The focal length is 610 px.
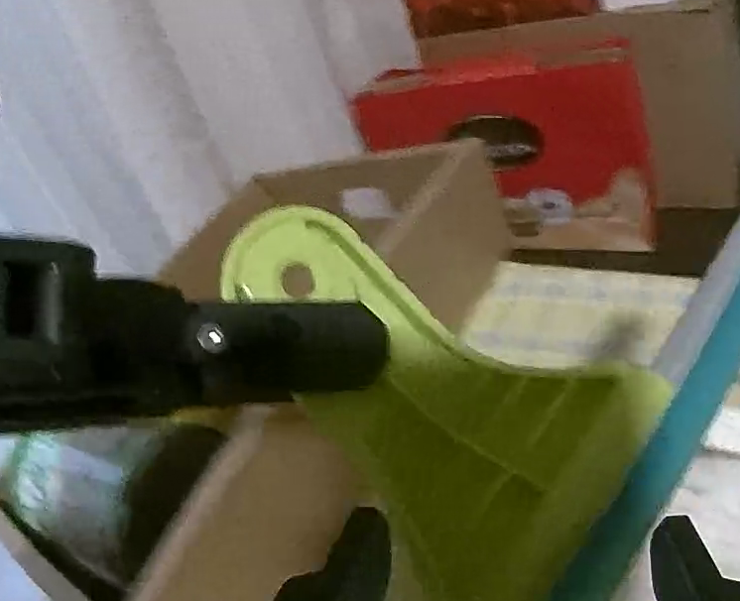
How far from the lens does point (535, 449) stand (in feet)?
0.395

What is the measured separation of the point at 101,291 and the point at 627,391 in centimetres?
10.0

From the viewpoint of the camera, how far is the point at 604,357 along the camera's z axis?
33.0cm

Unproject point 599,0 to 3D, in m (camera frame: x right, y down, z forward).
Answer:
(0.243, -0.356, 0.611)

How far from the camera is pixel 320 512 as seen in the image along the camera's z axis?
29.2 centimetres

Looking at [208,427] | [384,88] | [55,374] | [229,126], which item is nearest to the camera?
[55,374]

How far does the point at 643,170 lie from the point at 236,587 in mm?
564

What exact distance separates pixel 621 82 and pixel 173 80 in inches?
16.37

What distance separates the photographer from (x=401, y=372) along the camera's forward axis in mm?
131

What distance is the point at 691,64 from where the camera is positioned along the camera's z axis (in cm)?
55.7

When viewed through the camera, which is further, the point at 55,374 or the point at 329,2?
the point at 329,2

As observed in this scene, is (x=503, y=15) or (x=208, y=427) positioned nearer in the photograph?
(x=208, y=427)

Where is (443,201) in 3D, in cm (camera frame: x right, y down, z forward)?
(4.3, -6.0, 36.3)

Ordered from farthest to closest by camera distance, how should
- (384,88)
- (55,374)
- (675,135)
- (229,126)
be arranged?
1. (384,88)
2. (675,135)
3. (229,126)
4. (55,374)

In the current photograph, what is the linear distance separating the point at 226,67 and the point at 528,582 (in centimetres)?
52.9

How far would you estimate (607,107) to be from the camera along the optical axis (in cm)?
56.3

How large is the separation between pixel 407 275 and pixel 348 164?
0.528ft

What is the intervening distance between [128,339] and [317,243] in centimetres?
5.6

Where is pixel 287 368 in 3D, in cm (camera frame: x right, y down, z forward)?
(-1.6, 1.2, 11.4)

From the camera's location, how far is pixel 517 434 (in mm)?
123

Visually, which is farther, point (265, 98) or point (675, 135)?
point (675, 135)

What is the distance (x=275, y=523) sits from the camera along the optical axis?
266mm

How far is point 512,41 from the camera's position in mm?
653
